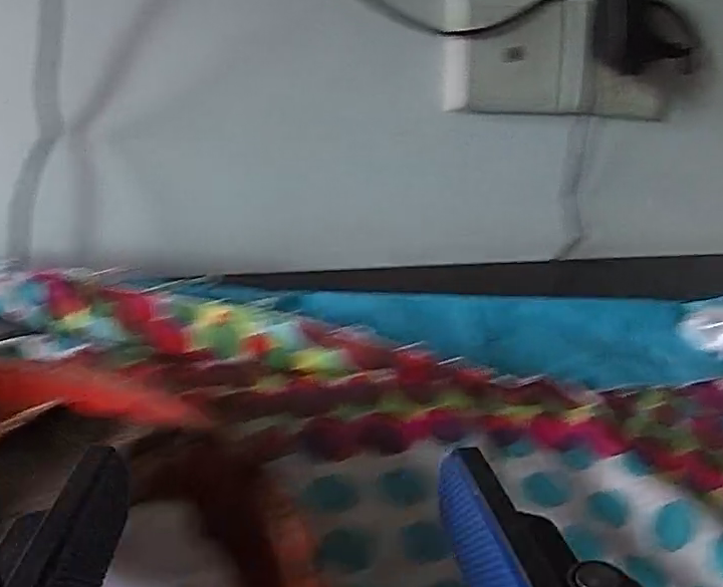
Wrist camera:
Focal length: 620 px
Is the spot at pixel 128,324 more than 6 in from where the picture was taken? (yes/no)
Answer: Yes
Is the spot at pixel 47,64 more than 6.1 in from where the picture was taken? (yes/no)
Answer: Yes
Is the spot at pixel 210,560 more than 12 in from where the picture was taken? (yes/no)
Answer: No
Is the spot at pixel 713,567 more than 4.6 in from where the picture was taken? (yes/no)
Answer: Yes
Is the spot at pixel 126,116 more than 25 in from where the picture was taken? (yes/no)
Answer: No
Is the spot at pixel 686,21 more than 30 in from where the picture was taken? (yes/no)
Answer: No
